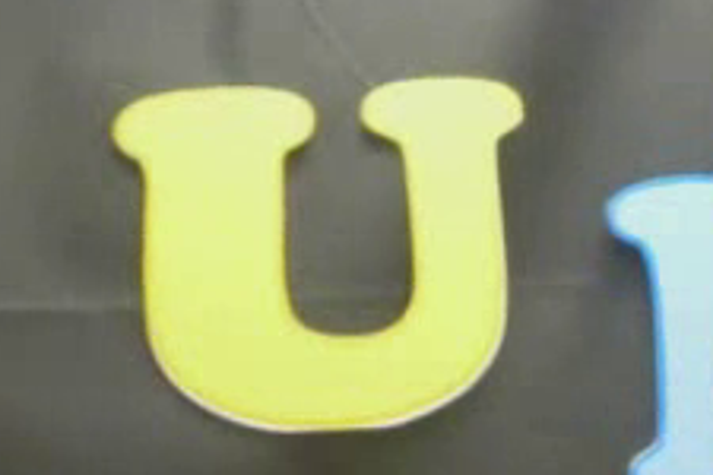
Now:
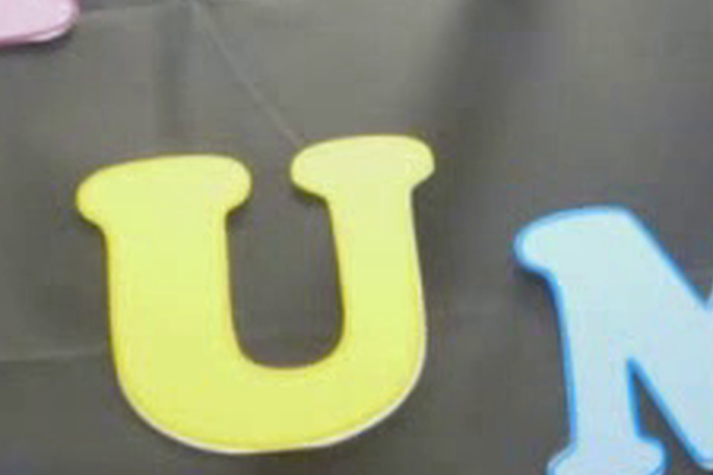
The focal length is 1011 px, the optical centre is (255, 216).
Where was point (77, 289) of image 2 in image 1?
[108, 232]
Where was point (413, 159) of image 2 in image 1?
[500, 107]
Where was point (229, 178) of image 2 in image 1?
[290, 116]
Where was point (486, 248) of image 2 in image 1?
[573, 213]
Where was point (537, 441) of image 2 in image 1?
[619, 435]
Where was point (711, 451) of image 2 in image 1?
out of view
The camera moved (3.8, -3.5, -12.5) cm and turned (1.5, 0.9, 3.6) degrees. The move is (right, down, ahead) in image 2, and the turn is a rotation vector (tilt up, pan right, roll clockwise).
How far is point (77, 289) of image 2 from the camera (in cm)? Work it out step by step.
Match in image 1: (108, 232)
Lens distortion: too large to triangulate
Depth ≈ 97.9 cm
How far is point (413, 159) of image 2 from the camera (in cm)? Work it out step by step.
Match in image 1: (500, 107)
Lens distortion: too large to triangulate
Depth ≈ 98.7 cm
